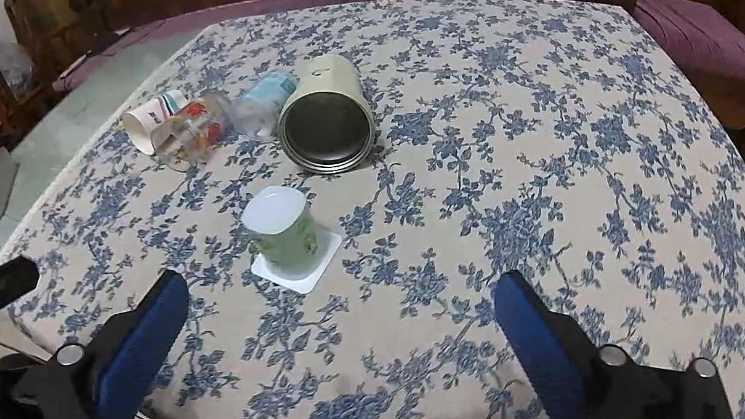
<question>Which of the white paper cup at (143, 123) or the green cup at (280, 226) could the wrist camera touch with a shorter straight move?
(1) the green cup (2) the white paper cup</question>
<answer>1</answer>
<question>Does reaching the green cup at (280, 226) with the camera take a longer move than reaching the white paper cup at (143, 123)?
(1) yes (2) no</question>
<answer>2</answer>
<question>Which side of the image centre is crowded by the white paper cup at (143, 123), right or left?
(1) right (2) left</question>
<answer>2</answer>
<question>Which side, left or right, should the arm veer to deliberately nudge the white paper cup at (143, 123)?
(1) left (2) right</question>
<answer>1</answer>
